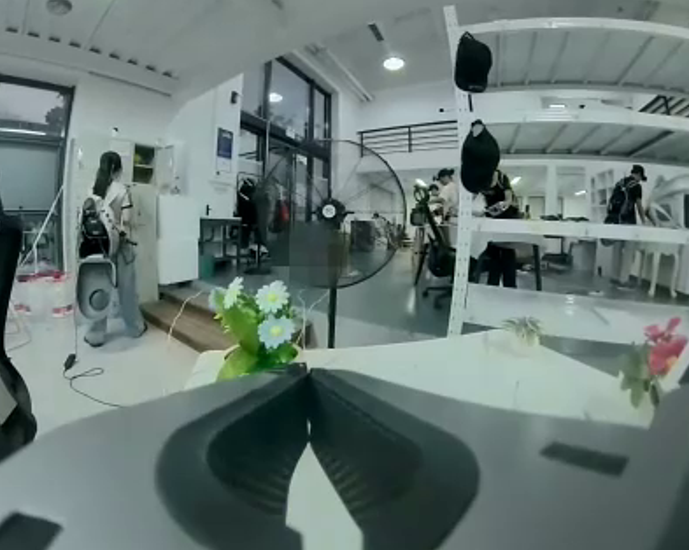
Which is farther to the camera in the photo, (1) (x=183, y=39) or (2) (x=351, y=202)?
(1) (x=183, y=39)

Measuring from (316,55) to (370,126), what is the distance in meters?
2.672

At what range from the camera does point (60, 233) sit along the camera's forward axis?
73.15 inches

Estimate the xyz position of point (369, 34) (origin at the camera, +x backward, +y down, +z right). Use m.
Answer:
(-4.213, -4.960, 0.679)

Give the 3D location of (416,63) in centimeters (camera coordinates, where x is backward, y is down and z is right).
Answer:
(-523.3, -506.3, 192.1)

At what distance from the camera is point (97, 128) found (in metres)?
1.843

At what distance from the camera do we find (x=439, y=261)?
239.5 centimetres

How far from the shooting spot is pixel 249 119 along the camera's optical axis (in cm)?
408.9

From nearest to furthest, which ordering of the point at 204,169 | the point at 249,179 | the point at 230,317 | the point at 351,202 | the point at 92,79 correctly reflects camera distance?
1. the point at 230,317
2. the point at 351,202
3. the point at 92,79
4. the point at 204,169
5. the point at 249,179

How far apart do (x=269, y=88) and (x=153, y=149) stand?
3442 mm

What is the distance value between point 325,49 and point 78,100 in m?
5.200

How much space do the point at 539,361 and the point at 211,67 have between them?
351.8 centimetres

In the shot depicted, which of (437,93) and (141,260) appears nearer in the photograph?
(141,260)

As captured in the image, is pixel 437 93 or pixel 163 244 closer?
pixel 163 244

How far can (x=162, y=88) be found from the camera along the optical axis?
90.74 inches

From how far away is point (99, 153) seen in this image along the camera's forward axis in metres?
1.685

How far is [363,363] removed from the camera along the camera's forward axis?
1.507 ft

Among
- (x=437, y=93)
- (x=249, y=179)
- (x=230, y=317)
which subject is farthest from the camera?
(x=437, y=93)

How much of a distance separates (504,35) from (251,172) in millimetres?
4325

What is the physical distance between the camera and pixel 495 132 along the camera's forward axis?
3.220ft

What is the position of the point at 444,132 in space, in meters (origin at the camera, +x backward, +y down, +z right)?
(-6.277, -3.703, 2.746)

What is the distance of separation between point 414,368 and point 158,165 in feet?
10.122

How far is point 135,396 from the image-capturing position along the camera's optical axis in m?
1.291
